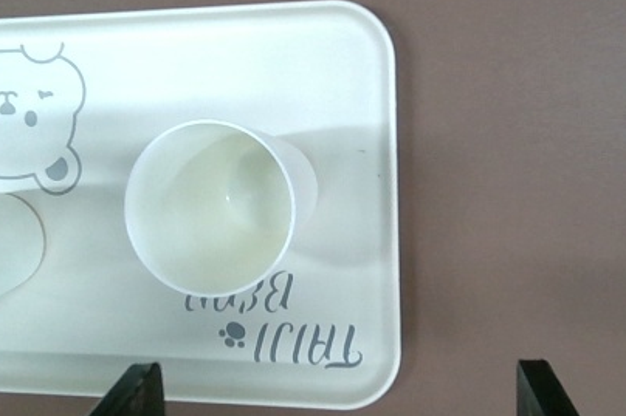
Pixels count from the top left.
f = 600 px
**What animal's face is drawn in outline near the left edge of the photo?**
A bear's face

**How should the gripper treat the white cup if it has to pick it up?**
Grip it gently and keep it upright so it isn't crushed or tipped over.

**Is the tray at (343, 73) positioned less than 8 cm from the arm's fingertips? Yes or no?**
no

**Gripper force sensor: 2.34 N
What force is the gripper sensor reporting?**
The gripper force sensor reports 2.34 N.

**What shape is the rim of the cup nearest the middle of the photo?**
The rim is round.

